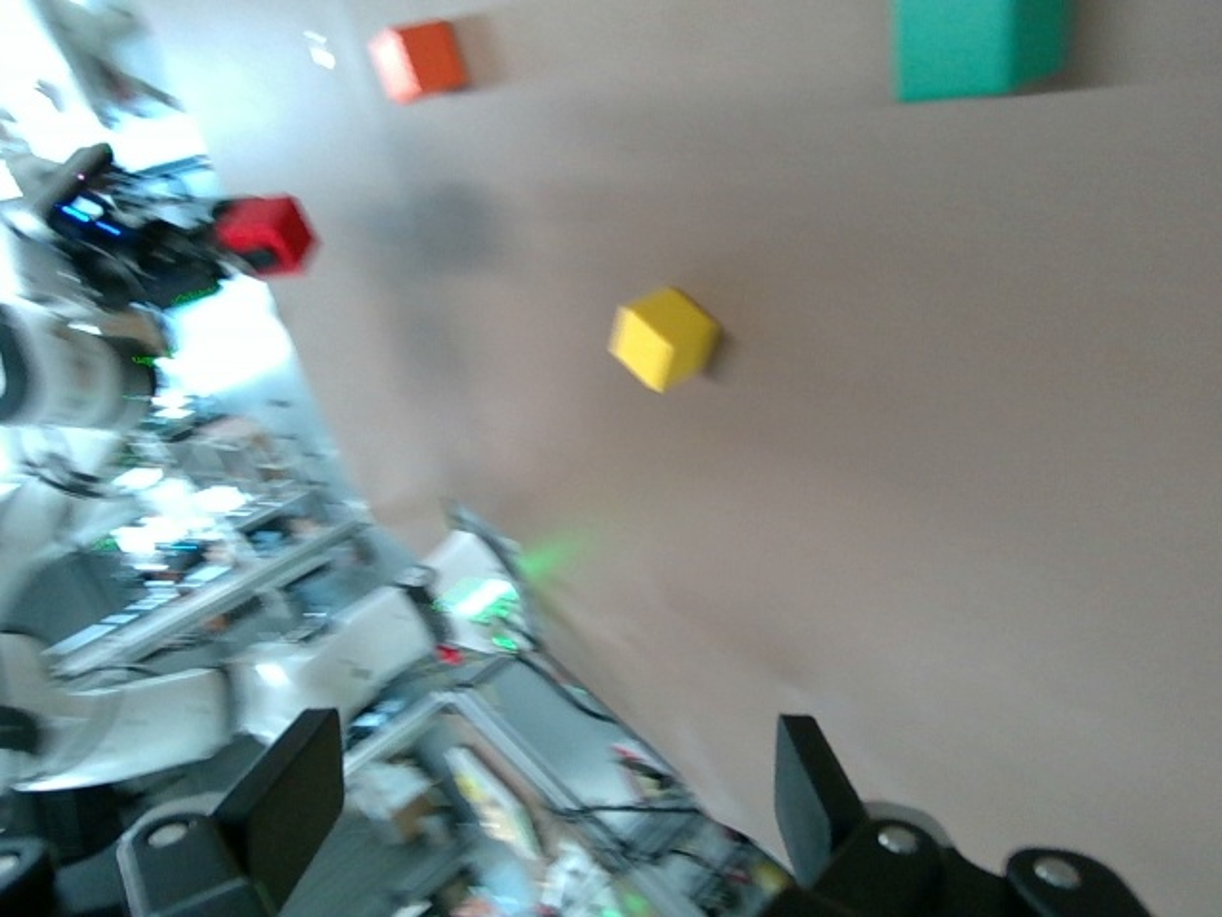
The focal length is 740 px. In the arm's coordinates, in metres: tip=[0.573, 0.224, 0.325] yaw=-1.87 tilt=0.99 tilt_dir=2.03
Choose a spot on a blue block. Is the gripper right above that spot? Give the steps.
Blue block: at (961, 48)
Going straight down, the gripper lands at: (1125, 263)
Error right in the image ≈ -0.079 m
Error up in the image ≈ 0.081 m
Image right, in the arm's axes = (cos(yaw), sin(yaw)) = (cos(-1.87), sin(-1.87)) = (-0.295, -0.956)
Image up, in the arm's axes = (-sin(yaw), cos(yaw)) = (0.956, -0.295)
Move = error right × image right + error up × image up = -0.079 × (-0.295, -0.956) + 0.081 × (0.956, -0.295) = (0.101, 0.052) m
Goal = tip + move = (0.573, 0.224) + (0.101, 0.052) = (0.674, 0.276) m
Distance to move = √(0.101² + 0.052²) = 0.114 m
Lined up (within 0.02 m)? 0.114 ≥ 0.02, so no
